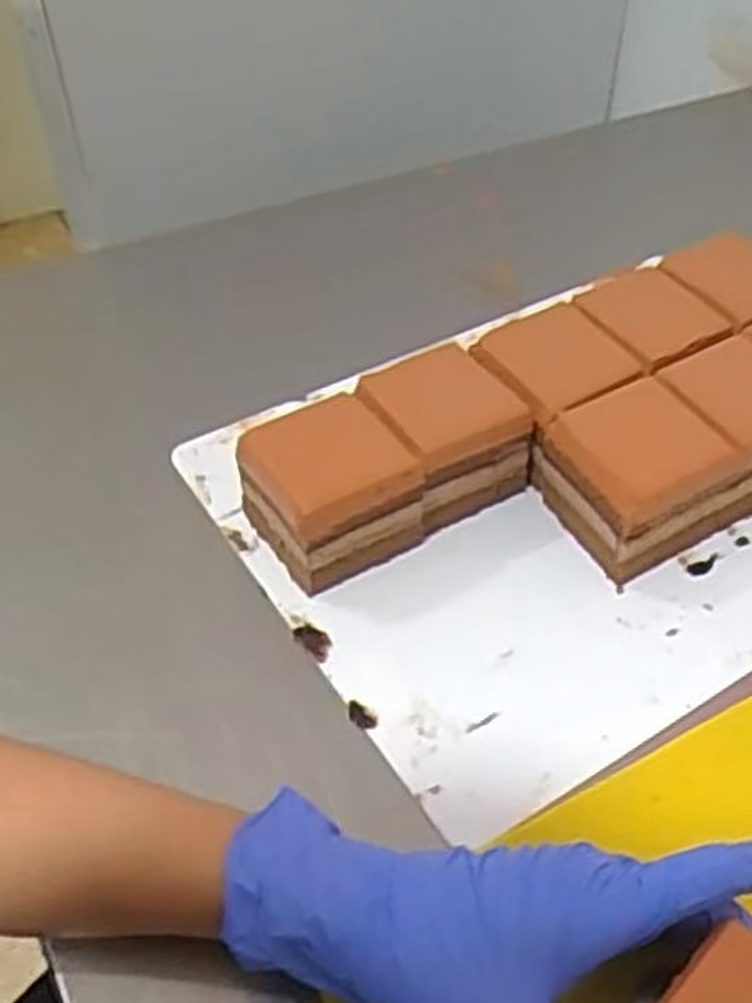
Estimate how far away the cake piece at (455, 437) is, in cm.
47.0
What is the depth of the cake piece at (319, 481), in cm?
44.6
